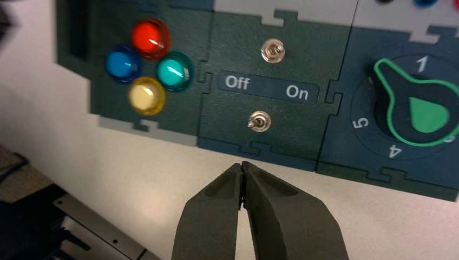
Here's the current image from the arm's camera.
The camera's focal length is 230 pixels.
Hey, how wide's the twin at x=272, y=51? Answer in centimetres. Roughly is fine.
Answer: 2
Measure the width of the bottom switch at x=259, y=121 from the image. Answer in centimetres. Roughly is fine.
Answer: 2
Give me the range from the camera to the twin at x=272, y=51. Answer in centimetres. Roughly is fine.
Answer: 17
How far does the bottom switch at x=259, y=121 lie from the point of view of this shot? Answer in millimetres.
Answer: 181
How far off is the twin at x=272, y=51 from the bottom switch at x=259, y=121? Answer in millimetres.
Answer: 53
